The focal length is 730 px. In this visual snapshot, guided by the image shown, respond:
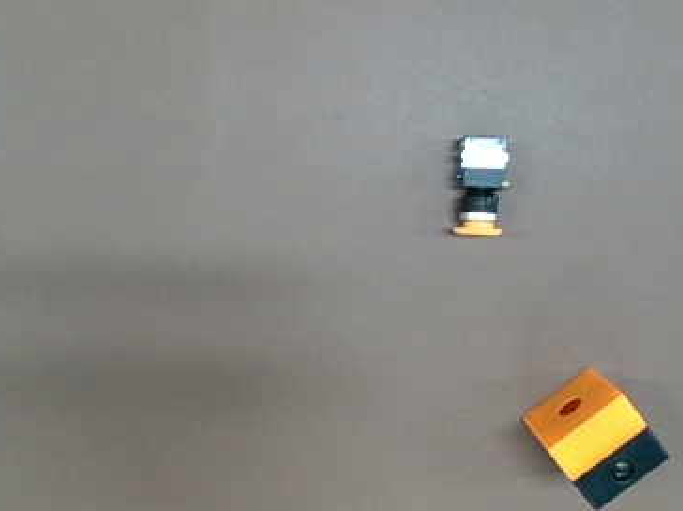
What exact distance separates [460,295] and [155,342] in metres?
0.256

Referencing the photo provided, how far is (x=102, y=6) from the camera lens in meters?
0.571

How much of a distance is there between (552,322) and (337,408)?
193mm

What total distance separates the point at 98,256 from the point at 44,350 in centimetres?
9.3

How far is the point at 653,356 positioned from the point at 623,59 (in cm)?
24.6

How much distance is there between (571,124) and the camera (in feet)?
1.921

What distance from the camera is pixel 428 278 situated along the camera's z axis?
60.0cm

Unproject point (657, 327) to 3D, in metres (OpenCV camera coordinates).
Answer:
(0.265, 0.061, 0.607)

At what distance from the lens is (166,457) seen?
2.023 feet

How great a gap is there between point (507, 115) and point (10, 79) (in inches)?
15.57

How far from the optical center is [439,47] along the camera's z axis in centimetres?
57.7

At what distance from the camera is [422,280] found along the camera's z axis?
1.968 ft

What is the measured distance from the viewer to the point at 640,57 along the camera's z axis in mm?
579

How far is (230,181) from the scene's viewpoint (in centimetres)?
58.8

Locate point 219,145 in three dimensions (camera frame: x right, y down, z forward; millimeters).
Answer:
(-98, -88, 585)

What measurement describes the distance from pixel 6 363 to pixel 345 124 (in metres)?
0.345

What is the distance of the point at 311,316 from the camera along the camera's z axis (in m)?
0.603

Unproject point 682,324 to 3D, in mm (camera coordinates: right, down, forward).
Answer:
(285, 58, 606)
